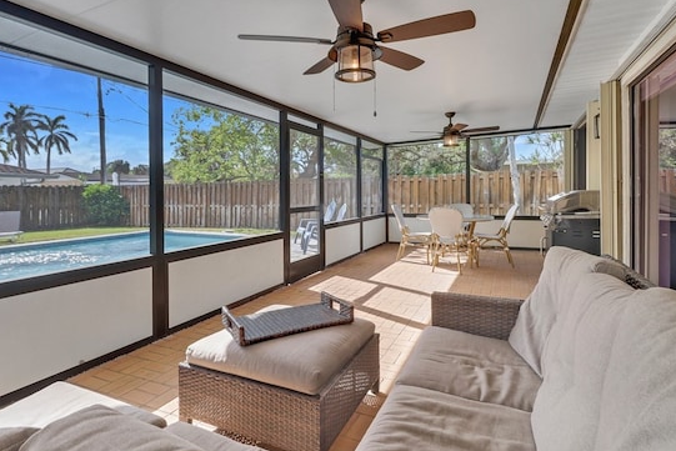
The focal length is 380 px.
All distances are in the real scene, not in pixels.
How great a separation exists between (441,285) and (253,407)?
3456 millimetres

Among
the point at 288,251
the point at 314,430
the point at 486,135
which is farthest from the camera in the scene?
the point at 486,135

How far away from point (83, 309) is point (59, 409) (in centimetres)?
157

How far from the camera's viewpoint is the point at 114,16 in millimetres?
2386

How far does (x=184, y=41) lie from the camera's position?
9.13 feet

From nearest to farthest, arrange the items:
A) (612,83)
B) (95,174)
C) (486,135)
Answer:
(95,174)
(612,83)
(486,135)

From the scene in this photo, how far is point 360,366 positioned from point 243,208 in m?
2.83

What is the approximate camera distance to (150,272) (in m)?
3.00

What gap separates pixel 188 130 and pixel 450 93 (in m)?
2.87

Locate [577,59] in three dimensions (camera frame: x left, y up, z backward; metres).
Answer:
(-2.07, 1.43, -3.23)

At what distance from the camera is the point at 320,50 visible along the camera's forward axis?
9.90ft

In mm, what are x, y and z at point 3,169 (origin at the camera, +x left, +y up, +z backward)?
(2032, 341, -2299)

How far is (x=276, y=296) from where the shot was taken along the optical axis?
14.2ft

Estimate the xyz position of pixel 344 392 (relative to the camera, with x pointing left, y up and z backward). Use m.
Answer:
(-0.03, -0.75, -1.71)

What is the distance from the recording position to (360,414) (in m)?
2.02

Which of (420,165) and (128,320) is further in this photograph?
(420,165)

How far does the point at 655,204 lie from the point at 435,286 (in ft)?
7.63

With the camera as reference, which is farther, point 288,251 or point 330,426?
point 288,251

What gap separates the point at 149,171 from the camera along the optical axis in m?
3.07

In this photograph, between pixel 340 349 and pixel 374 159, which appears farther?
pixel 374 159

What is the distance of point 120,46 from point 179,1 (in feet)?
2.83

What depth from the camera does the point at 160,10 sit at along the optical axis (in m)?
2.32

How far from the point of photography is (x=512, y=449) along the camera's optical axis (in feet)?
3.59
